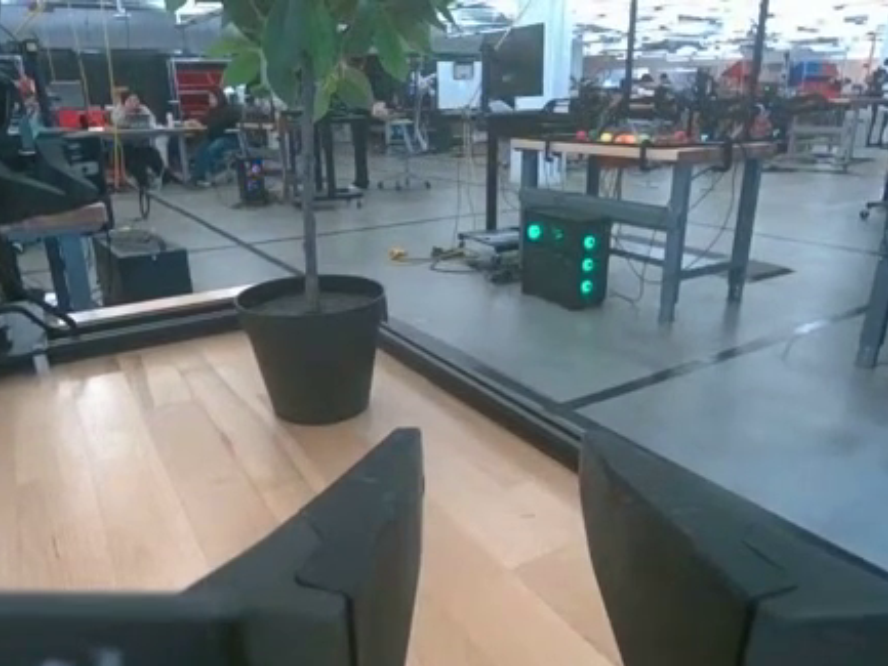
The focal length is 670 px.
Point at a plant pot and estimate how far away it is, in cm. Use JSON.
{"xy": [316, 347], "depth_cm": 50.3}
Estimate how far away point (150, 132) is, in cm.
483.5
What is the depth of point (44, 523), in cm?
41.3
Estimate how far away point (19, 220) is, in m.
0.51
